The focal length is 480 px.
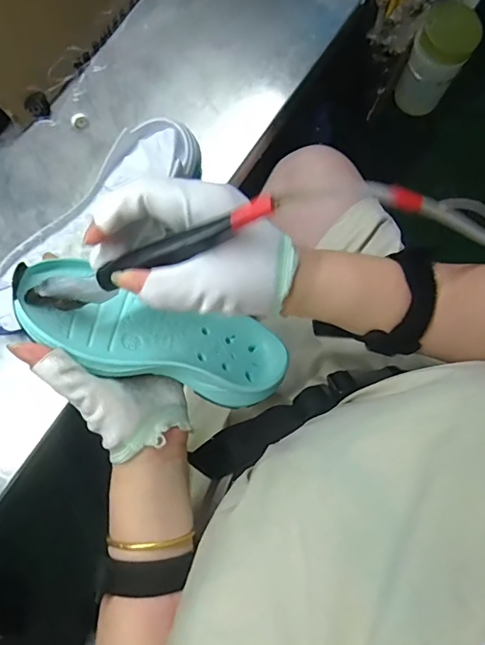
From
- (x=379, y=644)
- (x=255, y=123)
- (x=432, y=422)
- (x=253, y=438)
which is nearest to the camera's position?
(x=379, y=644)

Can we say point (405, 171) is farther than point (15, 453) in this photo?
Yes

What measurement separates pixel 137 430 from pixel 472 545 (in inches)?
8.05

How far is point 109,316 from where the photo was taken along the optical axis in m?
0.34

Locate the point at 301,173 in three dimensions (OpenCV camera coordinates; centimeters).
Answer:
(6.9, -17.5, 55.7)

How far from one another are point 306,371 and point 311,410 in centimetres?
5.1

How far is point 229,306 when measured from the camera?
10.53 inches

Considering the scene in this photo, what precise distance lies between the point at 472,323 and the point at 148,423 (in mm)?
214

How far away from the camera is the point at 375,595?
7.39 inches

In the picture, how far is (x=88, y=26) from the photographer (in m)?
0.50

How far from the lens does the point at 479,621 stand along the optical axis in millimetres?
165

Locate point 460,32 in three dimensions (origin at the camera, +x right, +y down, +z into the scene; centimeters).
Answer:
(26.4, -35.3, 57.5)

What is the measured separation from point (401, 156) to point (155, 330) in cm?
114.3

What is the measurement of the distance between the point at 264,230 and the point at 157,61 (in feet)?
1.21

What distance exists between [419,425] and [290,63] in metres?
0.46

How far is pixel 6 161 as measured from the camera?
0.51 meters

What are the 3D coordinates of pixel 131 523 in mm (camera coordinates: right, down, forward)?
(-73, 133, 316)

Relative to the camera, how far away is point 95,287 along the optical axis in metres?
0.29

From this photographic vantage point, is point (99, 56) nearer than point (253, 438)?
No

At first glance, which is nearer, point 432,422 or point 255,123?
point 432,422

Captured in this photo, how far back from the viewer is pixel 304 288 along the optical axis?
281 millimetres

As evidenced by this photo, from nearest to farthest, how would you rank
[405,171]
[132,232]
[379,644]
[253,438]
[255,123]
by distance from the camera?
1. [379,644]
2. [132,232]
3. [253,438]
4. [255,123]
5. [405,171]

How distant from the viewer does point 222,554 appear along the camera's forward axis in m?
0.25
